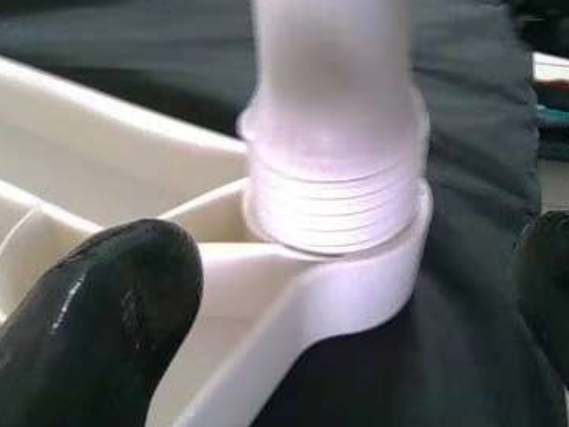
From the viewpoint of this photo, the threaded socket seen at (335,214) is 19.8 cm away.
Relative to the camera, the point at (120,301) sits at a depth of 7.6 cm.
The z-distance from the camera to the point at (285,122) is 19.1 cm.
The point at (353,184) has a depth from the camera of 19.3 cm.
